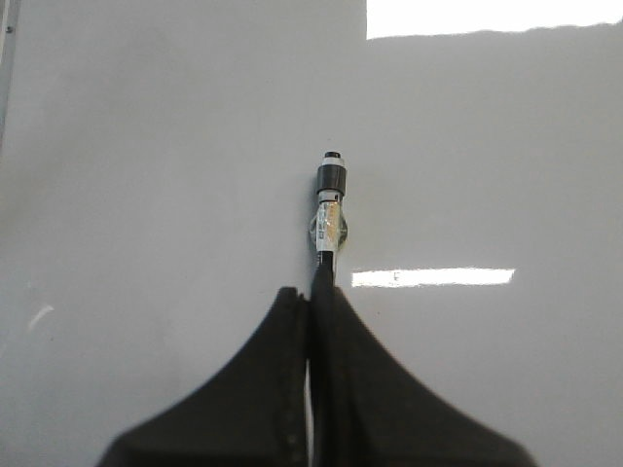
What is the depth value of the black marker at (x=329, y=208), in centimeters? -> 36.4
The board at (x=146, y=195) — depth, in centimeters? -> 39.2
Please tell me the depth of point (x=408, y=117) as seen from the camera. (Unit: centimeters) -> 40.3
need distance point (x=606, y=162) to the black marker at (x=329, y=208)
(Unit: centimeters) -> 23.1
